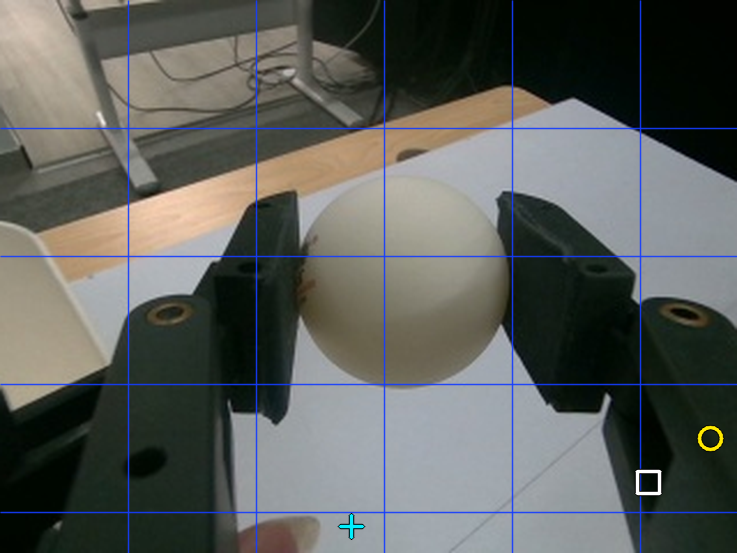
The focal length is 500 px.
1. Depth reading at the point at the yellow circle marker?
Around 5.5 centimetres.
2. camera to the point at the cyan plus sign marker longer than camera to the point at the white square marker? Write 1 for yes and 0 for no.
1
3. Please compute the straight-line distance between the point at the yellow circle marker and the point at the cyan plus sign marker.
They're about 24.3 centimetres apart.
